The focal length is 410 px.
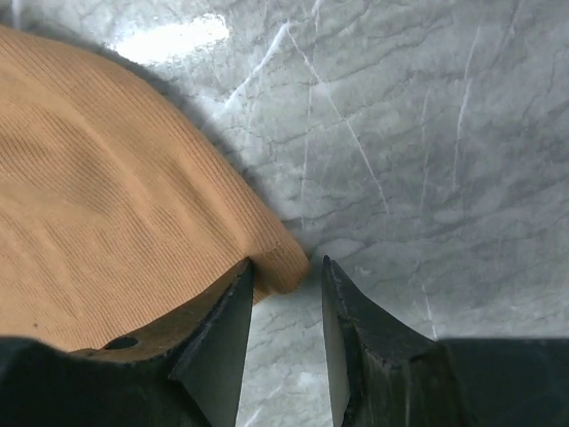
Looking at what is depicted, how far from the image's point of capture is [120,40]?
12.8cm

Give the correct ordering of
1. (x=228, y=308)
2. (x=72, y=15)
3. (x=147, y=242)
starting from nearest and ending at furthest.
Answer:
(x=228, y=308) → (x=72, y=15) → (x=147, y=242)

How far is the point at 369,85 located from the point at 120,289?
120 millimetres

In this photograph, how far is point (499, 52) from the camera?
11.8cm

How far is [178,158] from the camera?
13.6 cm

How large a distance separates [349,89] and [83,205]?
0.102m

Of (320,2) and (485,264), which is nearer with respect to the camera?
(320,2)

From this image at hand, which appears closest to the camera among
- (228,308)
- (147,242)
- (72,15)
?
(228,308)

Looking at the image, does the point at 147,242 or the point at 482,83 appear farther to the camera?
the point at 147,242

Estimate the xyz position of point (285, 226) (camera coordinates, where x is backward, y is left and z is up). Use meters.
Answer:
(-0.146, 0.000, -0.005)

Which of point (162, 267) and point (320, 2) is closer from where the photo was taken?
point (320, 2)

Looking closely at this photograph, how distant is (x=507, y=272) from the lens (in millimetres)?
143

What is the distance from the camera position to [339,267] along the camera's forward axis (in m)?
0.135

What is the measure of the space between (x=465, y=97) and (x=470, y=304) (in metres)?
0.076

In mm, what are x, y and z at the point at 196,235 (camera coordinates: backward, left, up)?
(-147, 32, -8)

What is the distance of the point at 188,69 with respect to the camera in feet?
0.425

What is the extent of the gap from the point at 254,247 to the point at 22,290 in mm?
101

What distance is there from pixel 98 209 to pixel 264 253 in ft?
0.206

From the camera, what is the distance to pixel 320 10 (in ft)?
0.391

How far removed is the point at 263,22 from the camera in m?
0.122

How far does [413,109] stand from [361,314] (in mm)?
70

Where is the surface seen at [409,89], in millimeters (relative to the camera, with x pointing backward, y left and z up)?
(-124, -39, 39)

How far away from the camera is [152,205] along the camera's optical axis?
0.145 metres
